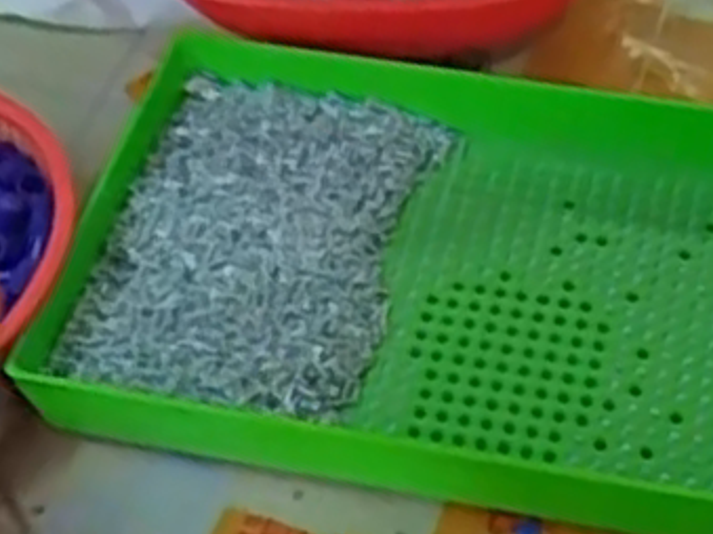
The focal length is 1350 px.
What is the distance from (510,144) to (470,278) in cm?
5.8

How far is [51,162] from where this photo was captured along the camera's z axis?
451 mm

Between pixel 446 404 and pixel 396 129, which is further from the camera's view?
pixel 396 129

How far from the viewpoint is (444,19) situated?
0.451m

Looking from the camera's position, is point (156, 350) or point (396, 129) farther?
point (396, 129)

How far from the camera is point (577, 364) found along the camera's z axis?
416 millimetres

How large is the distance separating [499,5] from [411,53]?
3.7 cm

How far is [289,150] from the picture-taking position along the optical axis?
1.529 ft

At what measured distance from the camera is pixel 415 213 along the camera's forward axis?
0.460m

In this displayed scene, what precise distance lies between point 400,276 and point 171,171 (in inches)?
3.45

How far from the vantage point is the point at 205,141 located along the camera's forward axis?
0.475m

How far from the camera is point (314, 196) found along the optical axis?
0.456 m

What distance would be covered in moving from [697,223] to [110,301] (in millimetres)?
193

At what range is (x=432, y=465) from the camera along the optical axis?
0.376 metres

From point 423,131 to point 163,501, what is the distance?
0.512ft

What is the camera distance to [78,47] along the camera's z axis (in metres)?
0.543

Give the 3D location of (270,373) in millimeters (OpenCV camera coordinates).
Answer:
(-26, 32, 416)

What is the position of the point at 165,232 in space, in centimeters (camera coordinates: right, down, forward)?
(-6.1, -1.1, 45.1)

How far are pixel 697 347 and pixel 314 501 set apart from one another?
0.128 meters

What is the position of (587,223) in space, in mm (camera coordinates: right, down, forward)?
(78, -15, 449)
